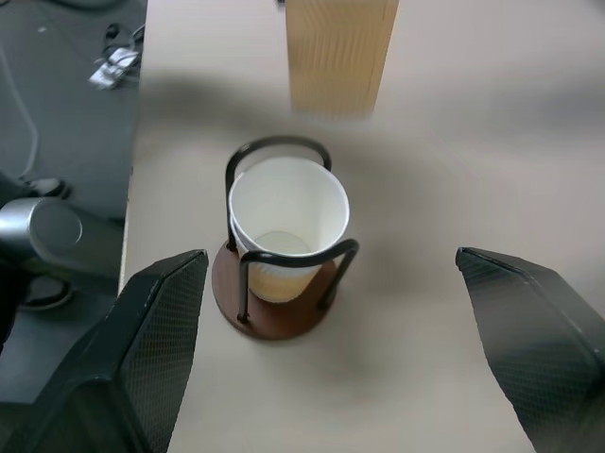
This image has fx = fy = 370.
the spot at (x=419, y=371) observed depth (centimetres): 26.2
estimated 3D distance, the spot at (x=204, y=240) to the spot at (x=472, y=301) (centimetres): 23.6
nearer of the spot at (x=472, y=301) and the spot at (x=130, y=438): spot at (x=130, y=438)
